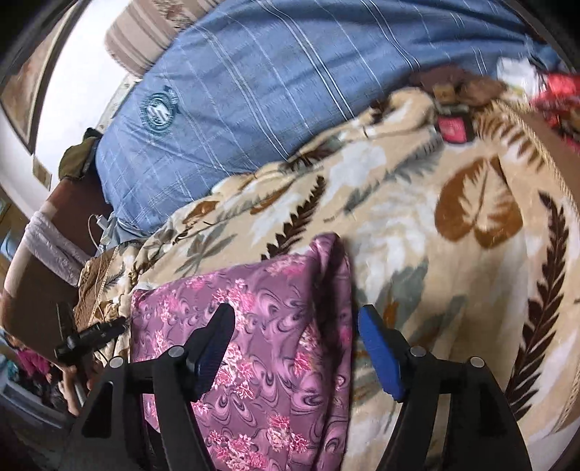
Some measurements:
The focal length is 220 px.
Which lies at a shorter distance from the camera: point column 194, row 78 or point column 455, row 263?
Point column 455, row 263
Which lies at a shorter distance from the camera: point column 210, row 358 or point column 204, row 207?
Point column 210, row 358
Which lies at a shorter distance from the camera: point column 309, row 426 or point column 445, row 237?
Point column 309, row 426
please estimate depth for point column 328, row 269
Approx. 19.6 centimetres
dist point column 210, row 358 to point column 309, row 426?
Approx. 12.4 centimetres
